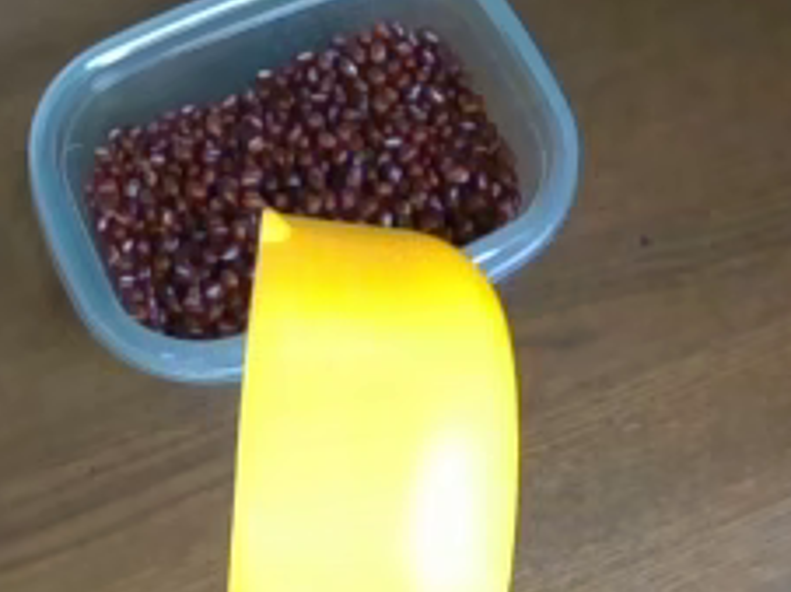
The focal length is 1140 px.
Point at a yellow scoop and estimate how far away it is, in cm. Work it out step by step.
Position in the image: (376, 502)
Edge pixels: (240, 469), (516, 487)
Size in the image = √((516 − 240)² + (487 − 469)²) = 277 px
Real size ≈ 2.6 cm
Depth = focal length × real size ÷ size in the image = 1140 × 2.6 ÷ 277 = 10.7 cm
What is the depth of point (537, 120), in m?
0.35
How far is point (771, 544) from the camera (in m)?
0.38
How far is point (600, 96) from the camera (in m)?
0.43
